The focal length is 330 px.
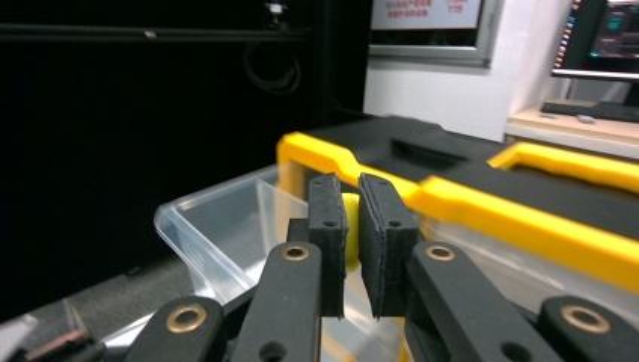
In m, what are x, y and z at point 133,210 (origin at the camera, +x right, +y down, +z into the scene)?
(-0.734, 0.118, 1.290)

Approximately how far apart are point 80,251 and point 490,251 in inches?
57.46

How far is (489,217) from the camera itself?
161 millimetres

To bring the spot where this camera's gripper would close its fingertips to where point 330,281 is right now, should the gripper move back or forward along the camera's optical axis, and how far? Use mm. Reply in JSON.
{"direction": "back", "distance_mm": 29}

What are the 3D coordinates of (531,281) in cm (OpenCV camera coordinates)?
(10.8, 5.1, 16.5)

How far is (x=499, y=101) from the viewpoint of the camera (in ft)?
3.996

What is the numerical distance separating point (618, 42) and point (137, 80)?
5.947 feet

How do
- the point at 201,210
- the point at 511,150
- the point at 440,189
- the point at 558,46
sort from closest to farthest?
the point at 440,189
the point at 201,210
the point at 511,150
the point at 558,46

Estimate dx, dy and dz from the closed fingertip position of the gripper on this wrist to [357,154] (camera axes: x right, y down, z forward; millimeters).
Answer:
(20, -26, 128)

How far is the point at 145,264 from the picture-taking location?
142.0cm

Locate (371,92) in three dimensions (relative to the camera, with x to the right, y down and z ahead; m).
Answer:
(0.259, -0.432, 1.612)

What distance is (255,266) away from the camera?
0.265m

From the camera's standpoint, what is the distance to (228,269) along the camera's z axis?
153 millimetres

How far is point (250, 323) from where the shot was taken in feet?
0.174

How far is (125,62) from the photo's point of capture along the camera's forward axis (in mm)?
1074

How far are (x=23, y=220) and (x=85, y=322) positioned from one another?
1.506 feet

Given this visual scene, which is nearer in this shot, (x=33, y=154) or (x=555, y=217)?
(x=555, y=217)

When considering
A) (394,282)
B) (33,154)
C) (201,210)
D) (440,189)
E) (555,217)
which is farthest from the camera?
(33,154)

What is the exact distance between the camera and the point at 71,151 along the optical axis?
3.533ft

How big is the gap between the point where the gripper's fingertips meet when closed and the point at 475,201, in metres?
0.090

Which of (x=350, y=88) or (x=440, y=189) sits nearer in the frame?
(x=440, y=189)

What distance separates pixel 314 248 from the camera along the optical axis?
0.073 metres

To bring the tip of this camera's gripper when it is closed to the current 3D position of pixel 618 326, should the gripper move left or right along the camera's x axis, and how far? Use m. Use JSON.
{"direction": "right", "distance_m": 0.040}

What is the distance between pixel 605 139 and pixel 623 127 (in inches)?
6.12

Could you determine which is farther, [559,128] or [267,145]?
[267,145]

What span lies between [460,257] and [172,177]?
1412 mm

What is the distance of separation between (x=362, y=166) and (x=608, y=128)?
1.319 m
